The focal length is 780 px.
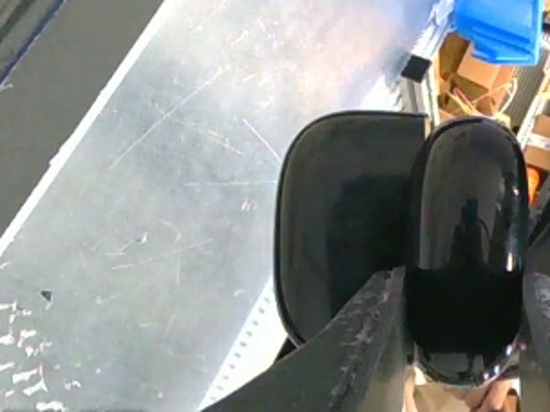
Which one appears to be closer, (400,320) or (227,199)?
(400,320)

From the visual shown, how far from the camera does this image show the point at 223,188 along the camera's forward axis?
60.0cm

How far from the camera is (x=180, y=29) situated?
0.480m

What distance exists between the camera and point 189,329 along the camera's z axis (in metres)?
0.132

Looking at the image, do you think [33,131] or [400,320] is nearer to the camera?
[400,320]

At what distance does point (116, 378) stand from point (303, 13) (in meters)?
0.521

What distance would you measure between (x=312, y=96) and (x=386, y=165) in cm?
52.6

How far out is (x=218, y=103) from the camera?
0.548 meters

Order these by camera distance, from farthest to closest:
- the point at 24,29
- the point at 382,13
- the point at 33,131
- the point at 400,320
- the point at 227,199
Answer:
the point at 382,13
the point at 227,199
the point at 33,131
the point at 24,29
the point at 400,320

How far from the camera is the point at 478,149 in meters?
0.137

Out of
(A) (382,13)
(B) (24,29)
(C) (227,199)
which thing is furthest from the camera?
(A) (382,13)

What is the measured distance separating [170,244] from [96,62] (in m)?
0.168

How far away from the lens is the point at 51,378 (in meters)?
0.099

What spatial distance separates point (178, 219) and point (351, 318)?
1.475 feet

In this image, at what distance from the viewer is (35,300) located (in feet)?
1.526

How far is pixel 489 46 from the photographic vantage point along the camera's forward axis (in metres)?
0.949

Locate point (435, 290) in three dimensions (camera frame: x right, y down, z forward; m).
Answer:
(0.029, 0.015, 0.137)

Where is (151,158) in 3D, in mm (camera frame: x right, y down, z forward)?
(-71, -30, 505)

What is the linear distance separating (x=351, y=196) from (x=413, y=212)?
0.054 feet

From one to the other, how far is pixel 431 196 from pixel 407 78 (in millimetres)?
736

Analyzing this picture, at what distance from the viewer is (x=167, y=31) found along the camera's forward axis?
0.469 m

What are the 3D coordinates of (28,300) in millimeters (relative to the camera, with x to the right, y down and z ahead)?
(-126, 50, 459)
